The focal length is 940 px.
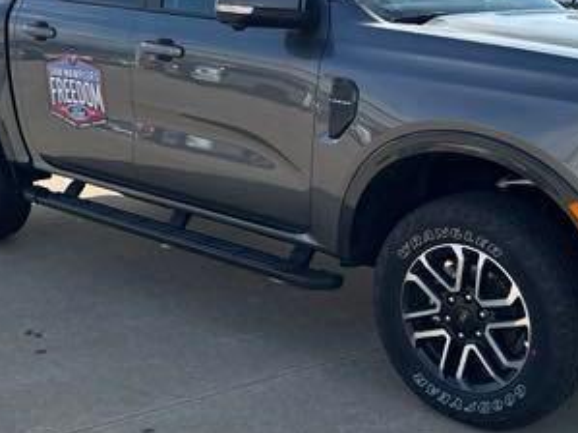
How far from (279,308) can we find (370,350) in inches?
26.0

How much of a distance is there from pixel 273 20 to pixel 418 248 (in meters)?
0.99

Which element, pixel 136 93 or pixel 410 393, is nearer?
pixel 410 393

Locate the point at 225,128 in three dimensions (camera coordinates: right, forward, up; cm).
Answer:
(-26, 394, 36)

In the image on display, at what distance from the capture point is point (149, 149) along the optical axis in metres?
4.33

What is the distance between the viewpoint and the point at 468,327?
3294 mm

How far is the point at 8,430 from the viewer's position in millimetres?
3450

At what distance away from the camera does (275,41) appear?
370 centimetres

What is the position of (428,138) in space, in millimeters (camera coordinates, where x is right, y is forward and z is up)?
(477, 3203, 268)

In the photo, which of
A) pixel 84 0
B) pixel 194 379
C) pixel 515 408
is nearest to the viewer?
pixel 515 408

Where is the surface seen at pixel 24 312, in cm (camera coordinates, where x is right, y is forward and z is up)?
(-124, 459, -45)

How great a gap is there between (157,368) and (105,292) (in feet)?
3.30

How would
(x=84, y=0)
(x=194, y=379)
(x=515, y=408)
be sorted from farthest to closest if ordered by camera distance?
(x=84, y=0) > (x=194, y=379) > (x=515, y=408)

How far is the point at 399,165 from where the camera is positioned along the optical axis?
11.1 feet

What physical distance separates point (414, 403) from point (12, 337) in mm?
1849

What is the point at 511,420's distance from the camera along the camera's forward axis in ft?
10.5

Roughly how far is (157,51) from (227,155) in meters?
0.58

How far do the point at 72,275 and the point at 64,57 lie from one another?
1166mm

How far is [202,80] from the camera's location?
398cm

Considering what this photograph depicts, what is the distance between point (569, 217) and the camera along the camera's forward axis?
2.97 metres

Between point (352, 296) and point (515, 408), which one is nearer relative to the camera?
point (515, 408)

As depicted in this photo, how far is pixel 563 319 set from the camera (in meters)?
3.00

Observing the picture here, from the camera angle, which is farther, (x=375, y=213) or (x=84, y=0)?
(x=84, y=0)
